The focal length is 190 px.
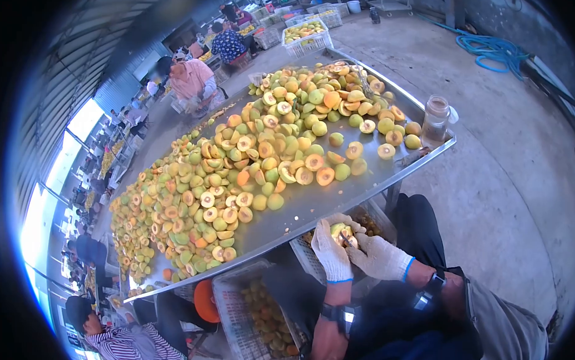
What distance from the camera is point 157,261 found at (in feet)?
3.04

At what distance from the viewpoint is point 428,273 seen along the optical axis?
25.8 centimetres

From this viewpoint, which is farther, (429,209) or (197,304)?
(197,304)

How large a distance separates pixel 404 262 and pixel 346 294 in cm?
13.9

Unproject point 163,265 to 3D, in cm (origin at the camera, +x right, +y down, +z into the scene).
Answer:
(-74.4, 48.7, 88.0)

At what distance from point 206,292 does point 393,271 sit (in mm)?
1063

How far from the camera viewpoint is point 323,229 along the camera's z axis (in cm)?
35.9

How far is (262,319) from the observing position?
84.9cm

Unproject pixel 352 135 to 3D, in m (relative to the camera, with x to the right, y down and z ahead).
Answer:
(0.258, -0.181, 0.727)

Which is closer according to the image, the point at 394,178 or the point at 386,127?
the point at 394,178

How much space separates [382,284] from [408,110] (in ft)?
2.18

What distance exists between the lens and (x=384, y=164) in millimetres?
603

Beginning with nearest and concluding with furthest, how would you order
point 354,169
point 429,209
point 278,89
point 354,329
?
point 354,329, point 429,209, point 354,169, point 278,89

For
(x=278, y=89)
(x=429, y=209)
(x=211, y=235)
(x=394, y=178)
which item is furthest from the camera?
(x=278, y=89)

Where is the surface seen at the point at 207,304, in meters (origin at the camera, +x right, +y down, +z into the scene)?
(-0.487, 0.704, 0.877)

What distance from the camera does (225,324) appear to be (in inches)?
27.39

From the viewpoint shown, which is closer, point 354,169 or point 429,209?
point 429,209

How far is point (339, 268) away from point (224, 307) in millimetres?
764

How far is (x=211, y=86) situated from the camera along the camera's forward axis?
1406 millimetres

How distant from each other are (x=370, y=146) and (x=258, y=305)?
0.96 metres

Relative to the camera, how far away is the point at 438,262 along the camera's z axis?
342 mm

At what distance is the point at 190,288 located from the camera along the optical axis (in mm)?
1053

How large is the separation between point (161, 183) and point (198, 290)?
2.179 feet
